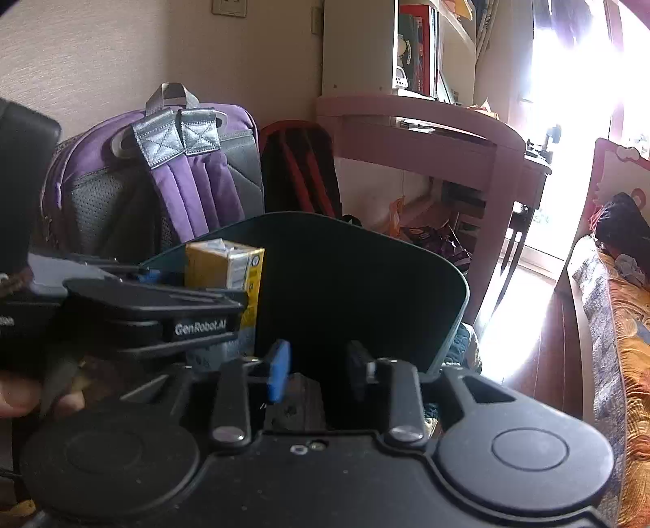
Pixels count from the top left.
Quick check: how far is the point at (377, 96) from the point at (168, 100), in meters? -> 0.502 m
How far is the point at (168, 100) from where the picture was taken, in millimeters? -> 249 mm
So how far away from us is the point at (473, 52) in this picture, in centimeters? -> 113.7 cm
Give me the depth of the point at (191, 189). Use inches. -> 11.5 in
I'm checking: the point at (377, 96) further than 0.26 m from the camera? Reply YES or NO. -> YES
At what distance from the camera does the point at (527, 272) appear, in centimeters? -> 156.9 cm
